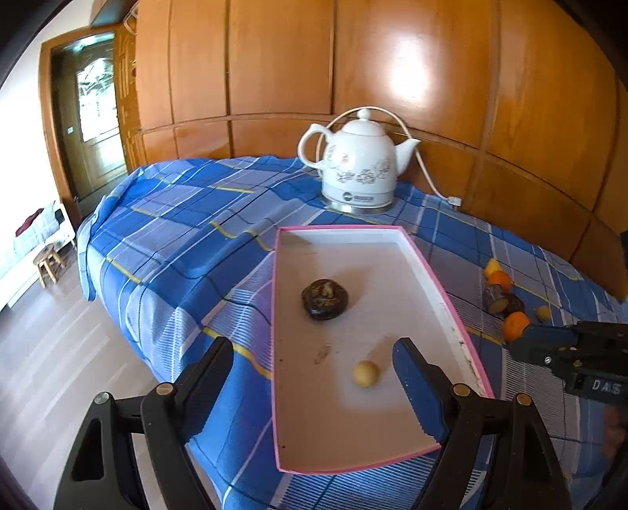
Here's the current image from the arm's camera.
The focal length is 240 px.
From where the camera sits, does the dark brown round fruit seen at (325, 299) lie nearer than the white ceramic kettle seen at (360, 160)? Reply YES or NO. YES.
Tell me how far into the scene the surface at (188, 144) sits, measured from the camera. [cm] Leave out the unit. 81.8
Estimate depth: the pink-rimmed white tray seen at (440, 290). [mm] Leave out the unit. 251
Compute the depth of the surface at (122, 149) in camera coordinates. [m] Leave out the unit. 1.757
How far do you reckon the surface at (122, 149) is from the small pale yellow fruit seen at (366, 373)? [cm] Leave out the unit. 300.7
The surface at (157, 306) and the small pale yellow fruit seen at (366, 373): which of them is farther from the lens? surface at (157, 306)
